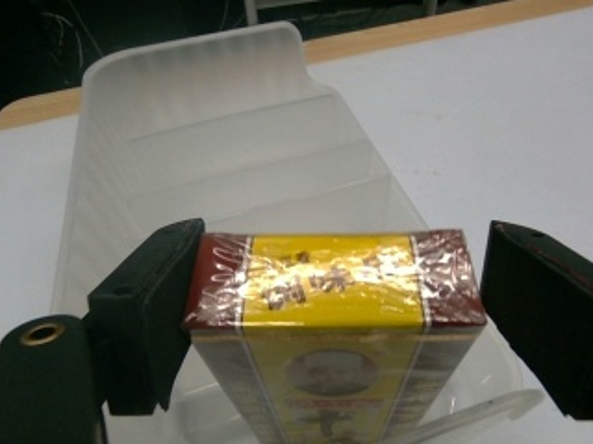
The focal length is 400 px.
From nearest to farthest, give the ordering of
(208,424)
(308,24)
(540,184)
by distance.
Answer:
(208,424), (540,184), (308,24)

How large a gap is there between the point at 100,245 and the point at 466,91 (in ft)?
1.03

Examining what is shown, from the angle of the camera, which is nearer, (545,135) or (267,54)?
(267,54)

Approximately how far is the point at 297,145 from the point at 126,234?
0.384 ft

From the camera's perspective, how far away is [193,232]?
9.2 cm

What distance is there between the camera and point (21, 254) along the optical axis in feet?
0.85

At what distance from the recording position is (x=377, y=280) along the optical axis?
0.262ft

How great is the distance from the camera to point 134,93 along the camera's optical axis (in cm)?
24.4

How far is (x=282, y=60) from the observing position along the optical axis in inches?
10.10

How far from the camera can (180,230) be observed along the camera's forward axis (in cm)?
9.2

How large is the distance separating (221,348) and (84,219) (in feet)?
0.34

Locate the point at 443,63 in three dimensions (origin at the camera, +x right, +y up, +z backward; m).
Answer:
(0.140, 0.151, -0.377)

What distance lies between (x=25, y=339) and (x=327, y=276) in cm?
5.2

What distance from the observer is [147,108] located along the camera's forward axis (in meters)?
0.25

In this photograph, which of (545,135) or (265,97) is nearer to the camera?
(265,97)

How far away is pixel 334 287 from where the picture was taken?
0.261 feet

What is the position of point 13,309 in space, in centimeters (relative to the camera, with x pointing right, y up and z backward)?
(-16.1, -5.0, -23.1)

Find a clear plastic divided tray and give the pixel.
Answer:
(191, 63)
